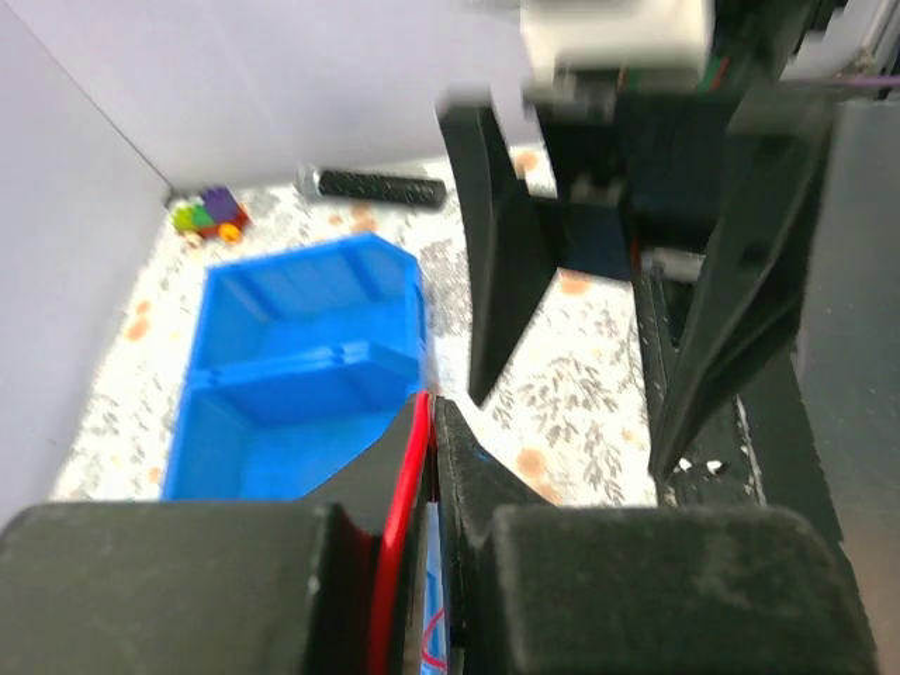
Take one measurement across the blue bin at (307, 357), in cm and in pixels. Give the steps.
True size ≈ 24.6 cm
Edge pixels: (189, 367), (423, 367)
Apparent size = 423 − 189 = 234 px
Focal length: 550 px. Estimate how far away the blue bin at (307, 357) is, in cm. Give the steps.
Depth = focal length × true size ÷ apparent size = 550 × 24.6 ÷ 234 = 57.8 cm
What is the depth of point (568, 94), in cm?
18.9
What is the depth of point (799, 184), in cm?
14.6
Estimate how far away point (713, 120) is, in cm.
16.3
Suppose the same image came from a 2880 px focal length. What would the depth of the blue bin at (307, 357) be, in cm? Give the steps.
Depth = focal length × true size ÷ apparent size = 2880 × 24.6 ÷ 234 = 302.8 cm
